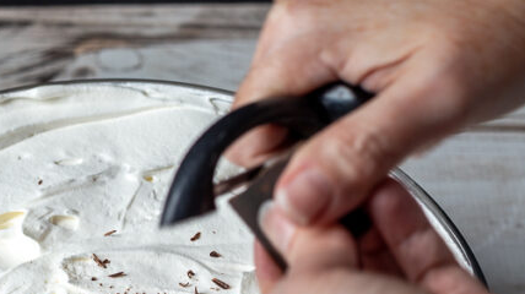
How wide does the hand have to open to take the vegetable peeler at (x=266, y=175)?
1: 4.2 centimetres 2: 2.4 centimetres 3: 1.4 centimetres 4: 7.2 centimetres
4
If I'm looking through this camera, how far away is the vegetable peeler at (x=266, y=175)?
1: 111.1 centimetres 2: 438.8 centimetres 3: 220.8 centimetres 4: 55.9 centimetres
4
